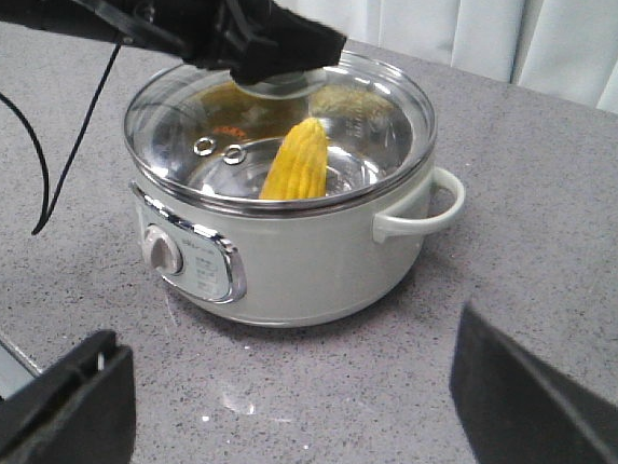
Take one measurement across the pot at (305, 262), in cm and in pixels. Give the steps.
Physical size ~ 22.7 cm
Opposite edges: (137, 204), (455, 177)
Size in pixels = sqrt((455 - 137)**2 + (204 - 177)**2) = 319 px
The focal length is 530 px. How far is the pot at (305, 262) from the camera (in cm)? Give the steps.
Depth = focal length * physical size / size in pixels = 530 * 22.7 / 319 = 37.7 cm
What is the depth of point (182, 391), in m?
0.394
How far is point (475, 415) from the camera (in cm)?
10.4
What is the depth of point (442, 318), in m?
0.434
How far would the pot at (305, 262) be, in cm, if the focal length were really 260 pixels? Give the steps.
Depth = focal length * physical size / size in pixels = 260 * 22.7 / 319 = 18.5 cm
